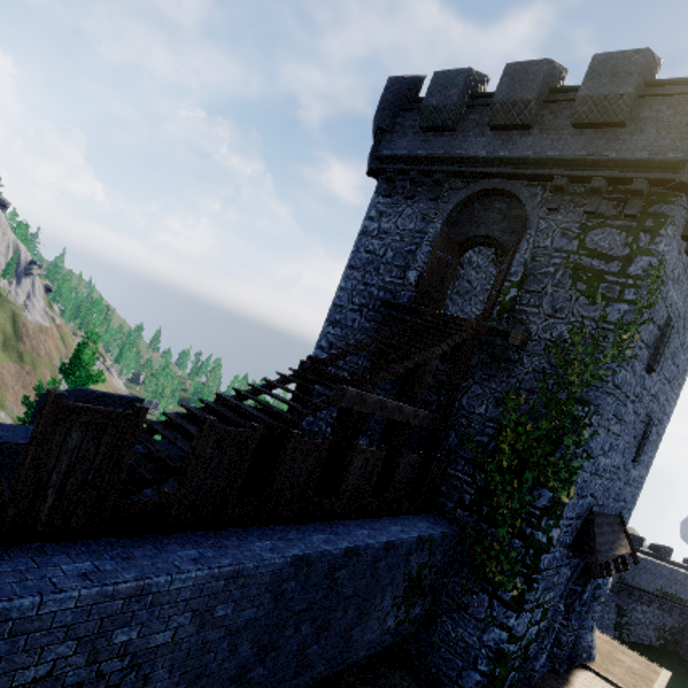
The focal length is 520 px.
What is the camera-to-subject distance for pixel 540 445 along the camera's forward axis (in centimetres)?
1302

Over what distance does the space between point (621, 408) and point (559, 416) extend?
2127 mm

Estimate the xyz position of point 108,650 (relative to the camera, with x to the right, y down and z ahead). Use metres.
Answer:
(-2.58, 3.36, 5.40)

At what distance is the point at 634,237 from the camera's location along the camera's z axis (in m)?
13.2

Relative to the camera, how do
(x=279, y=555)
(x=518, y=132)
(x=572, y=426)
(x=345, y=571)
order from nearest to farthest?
(x=279, y=555)
(x=345, y=571)
(x=572, y=426)
(x=518, y=132)

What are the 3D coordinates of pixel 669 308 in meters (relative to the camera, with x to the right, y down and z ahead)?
(9.07, -0.93, 14.58)

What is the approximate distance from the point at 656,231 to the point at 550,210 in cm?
278

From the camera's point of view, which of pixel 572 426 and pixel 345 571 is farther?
pixel 572 426

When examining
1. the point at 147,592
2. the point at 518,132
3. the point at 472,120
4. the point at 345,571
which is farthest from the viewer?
the point at 472,120

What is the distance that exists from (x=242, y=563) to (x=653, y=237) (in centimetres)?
1218

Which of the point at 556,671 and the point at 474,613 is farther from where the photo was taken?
the point at 556,671

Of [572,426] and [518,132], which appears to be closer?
[572,426]

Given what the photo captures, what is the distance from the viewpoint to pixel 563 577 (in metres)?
14.4

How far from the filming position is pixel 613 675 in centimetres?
1777

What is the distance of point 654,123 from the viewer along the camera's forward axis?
43.3 feet

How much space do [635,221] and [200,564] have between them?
42.2 ft

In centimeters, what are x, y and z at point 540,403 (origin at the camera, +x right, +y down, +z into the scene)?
(512, 160, 1342)

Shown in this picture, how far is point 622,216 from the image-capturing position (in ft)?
44.3

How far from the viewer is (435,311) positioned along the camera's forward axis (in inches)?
598

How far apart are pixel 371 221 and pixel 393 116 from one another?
3649mm

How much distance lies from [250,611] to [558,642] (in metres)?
14.6

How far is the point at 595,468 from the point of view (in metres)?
13.6

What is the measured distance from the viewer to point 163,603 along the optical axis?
5845mm
